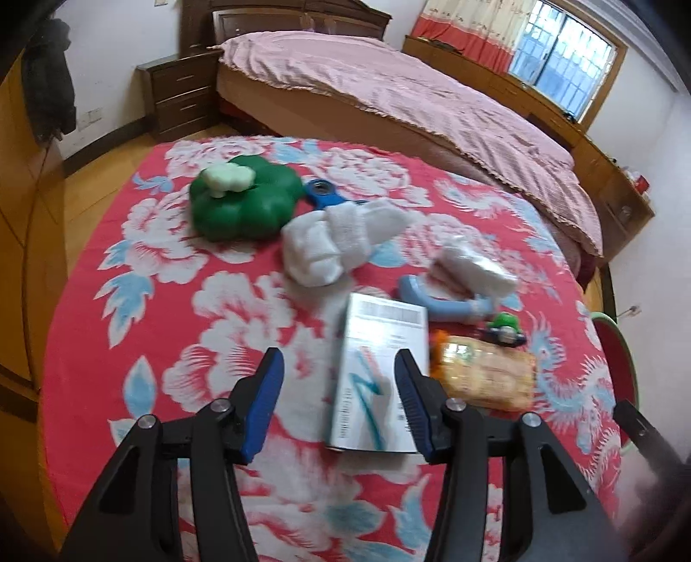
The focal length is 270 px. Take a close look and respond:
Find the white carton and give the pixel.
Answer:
(379,368)

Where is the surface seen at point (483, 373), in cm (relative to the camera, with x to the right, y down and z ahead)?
(8.7, 5.3, 14.0)

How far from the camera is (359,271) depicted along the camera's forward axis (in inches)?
7.51

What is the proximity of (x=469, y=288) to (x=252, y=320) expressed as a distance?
0.527ft

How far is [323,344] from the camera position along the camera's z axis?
0.15m

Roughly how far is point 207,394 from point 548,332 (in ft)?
0.94

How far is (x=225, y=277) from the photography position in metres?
0.17

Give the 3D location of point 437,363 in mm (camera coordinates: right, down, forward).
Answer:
(55, 45, 142)

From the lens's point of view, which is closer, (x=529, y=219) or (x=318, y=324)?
(x=318, y=324)

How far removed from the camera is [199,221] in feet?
0.54

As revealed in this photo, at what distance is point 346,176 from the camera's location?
0.26m

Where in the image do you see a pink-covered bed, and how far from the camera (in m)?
(388,91), 0.728 m

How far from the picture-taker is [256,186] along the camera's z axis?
0.588 feet

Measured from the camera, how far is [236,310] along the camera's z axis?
0.507 ft

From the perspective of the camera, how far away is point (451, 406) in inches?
2.95

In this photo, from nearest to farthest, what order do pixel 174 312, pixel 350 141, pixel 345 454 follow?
pixel 345 454 → pixel 174 312 → pixel 350 141

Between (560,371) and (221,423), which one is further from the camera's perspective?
(560,371)

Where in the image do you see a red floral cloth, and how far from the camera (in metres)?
[182, 311], 0.145 metres

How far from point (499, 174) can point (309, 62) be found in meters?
0.90

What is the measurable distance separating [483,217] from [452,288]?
137 millimetres
